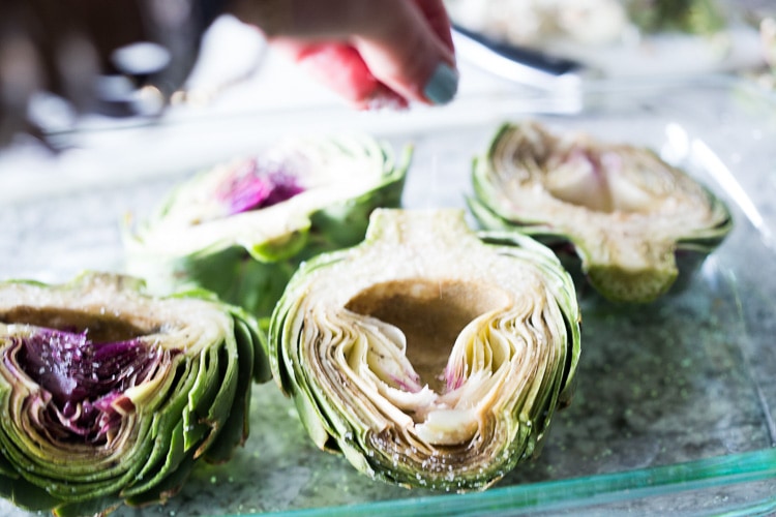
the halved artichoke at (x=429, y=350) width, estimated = 0.095 meters
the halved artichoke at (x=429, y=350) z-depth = 0.427 meters
